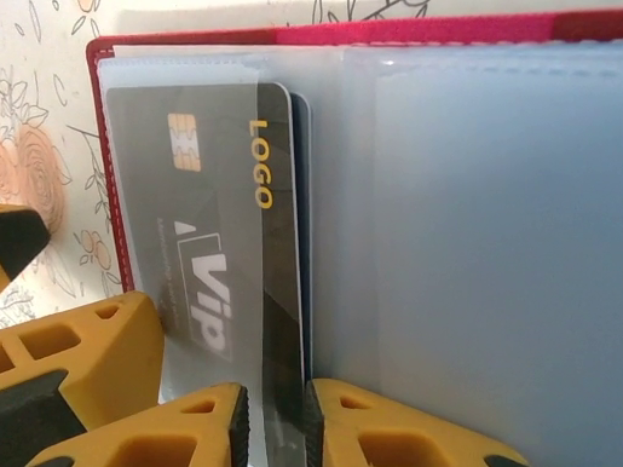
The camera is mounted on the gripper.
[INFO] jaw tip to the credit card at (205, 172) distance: 1.9 inches.
